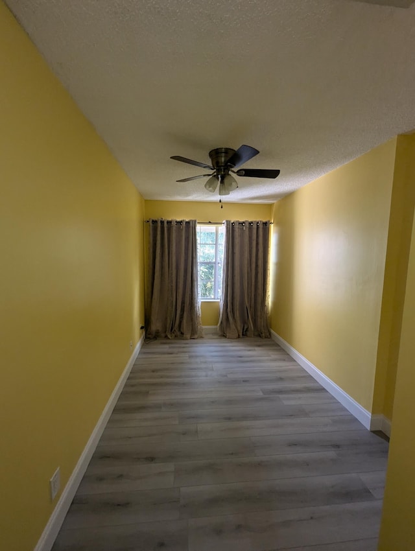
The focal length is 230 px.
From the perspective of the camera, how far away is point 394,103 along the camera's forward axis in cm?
143

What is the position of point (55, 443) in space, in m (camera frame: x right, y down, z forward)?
(-0.82, 0.90, 1.26)

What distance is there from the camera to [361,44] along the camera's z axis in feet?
3.41

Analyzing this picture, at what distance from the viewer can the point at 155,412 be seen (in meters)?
2.20

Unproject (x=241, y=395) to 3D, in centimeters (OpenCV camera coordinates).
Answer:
(36, 128, 249)

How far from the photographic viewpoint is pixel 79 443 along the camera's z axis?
154 centimetres

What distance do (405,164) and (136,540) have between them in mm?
3031

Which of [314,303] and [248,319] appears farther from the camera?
[248,319]

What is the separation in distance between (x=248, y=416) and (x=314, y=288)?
1.68 m

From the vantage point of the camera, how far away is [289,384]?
2.73m

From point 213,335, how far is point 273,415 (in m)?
2.25

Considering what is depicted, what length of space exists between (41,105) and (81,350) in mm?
1395

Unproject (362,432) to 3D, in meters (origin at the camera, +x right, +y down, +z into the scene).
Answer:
(1.34, 1.35, 2.02)

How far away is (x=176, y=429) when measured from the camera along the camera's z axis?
6.55 ft

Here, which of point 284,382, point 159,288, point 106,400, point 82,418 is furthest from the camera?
point 159,288

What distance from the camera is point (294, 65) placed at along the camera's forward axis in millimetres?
1156

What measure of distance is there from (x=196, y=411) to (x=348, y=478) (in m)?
1.24

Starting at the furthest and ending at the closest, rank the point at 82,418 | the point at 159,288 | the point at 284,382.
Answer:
the point at 159,288
the point at 284,382
the point at 82,418

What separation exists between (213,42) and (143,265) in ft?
11.1

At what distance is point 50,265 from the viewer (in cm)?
119

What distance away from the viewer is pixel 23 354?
39.1 inches

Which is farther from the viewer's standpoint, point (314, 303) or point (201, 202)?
point (201, 202)

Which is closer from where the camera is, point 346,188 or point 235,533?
point 235,533
